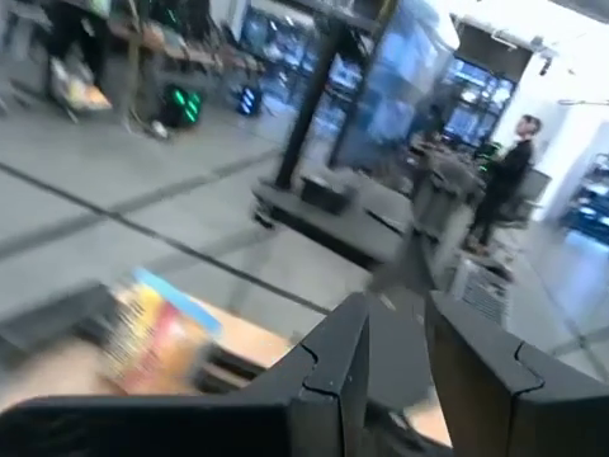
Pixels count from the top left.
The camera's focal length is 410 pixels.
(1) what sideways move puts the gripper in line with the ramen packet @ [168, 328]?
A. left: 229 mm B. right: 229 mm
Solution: A.
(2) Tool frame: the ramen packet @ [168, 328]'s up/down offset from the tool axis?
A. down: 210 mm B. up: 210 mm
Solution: A.
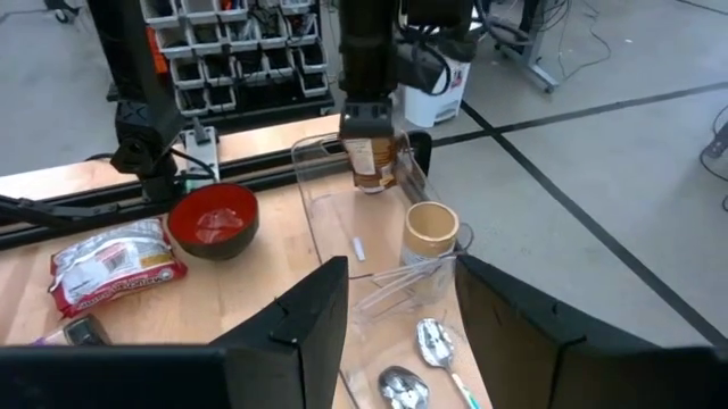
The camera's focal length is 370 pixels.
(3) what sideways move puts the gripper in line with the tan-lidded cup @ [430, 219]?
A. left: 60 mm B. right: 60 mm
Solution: B.
